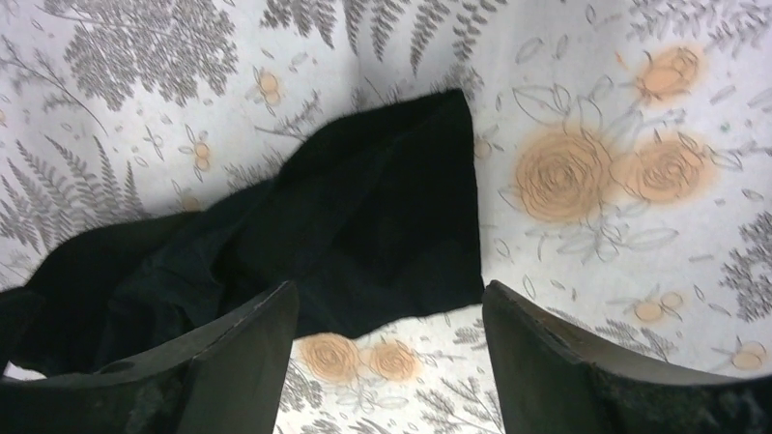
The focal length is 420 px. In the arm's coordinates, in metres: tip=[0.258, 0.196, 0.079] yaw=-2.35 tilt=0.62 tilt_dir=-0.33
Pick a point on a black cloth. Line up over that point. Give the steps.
Black cloth: at (357, 226)
Where the gripper would land: (425, 238)
Gap right in the image ≈ -0.032 m
Gap up in the image ≈ 0.007 m
Image right, in the arm's axes = (cos(yaw), sin(yaw)) = (cos(-2.35), sin(-2.35)) = (-0.703, -0.711)
Image up, in the arm's axes = (-sin(yaw), cos(yaw)) = (0.711, -0.703)
Move = gap right × image right + gap up × image up = -0.032 × (-0.703, -0.711) + 0.007 × (0.711, -0.703) = (0.027, 0.018) m
Target = tip + move = (0.258, 0.196) + (0.027, 0.018) = (0.285, 0.214) m
Distance to move = √(0.027² + 0.018²) = 0.032 m
Already lined up (within 0.02 m)? 0.032 ≥ 0.02, so no
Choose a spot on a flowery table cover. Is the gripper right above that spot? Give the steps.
Flowery table cover: at (155, 99)
Where the gripper would land: (425, 238)
Gap right in the image ≈ -0.165 m
Gap up in the image ≈ 0.066 m
Image right, in the arm's axes = (cos(yaw), sin(yaw)) = (cos(-2.35), sin(-2.35)) = (-0.703, -0.711)
Image up, in the arm's axes = (-sin(yaw), cos(yaw)) = (0.711, -0.703)
Move = gap right × image right + gap up × image up = -0.165 × (-0.703, -0.711) + 0.066 × (0.711, -0.703) = (0.163, 0.071) m
Target = tip + move = (0.258, 0.196) + (0.163, 0.071) = (0.421, 0.267) m
Distance to move = √(0.163² + 0.071²) = 0.178 m
Lined up (within 0.02 m)? 0.178 ≥ 0.02, so no
